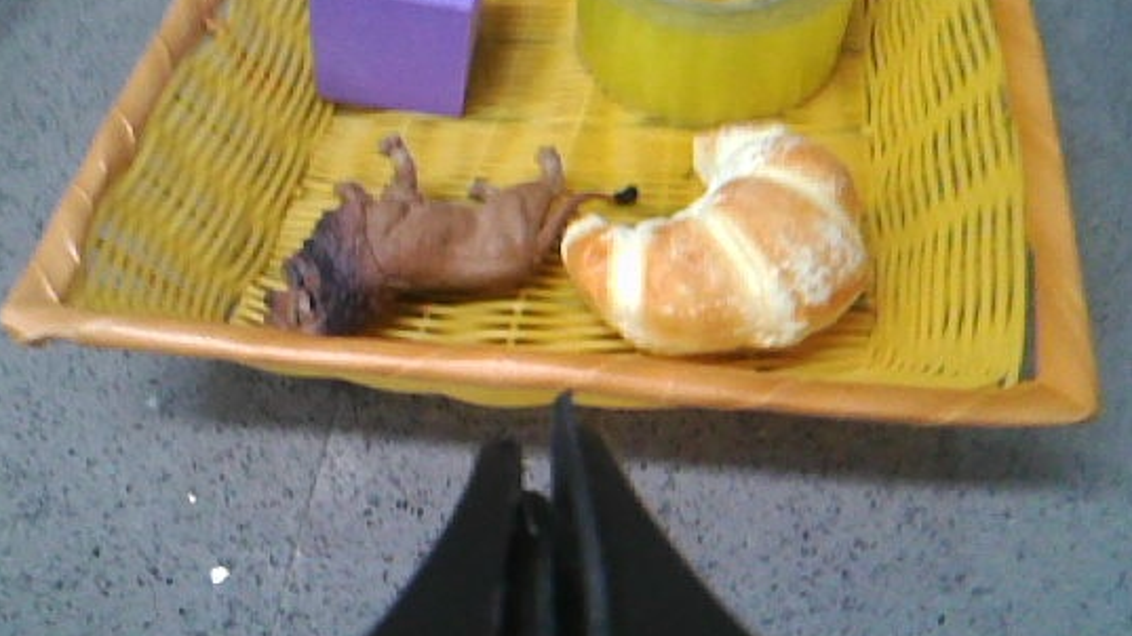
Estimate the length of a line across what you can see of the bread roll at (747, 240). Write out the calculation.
True size ~ 8.8 cm
Endpoints: (619, 330), (846, 172)
Apparent size = sqrt((846 - 619)**2 + (330 - 172)**2) = 277 px
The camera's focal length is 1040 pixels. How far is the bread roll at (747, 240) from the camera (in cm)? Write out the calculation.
Depth = focal length * true size / apparent size = 1040 * 8.8 / 277 = 33.0 cm
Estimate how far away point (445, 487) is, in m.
0.321
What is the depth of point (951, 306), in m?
0.311
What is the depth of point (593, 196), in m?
0.364
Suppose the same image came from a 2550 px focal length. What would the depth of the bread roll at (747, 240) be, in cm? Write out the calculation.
Depth = focal length * true size / apparent size = 2550 * 8.8 / 277 = 81.0 cm
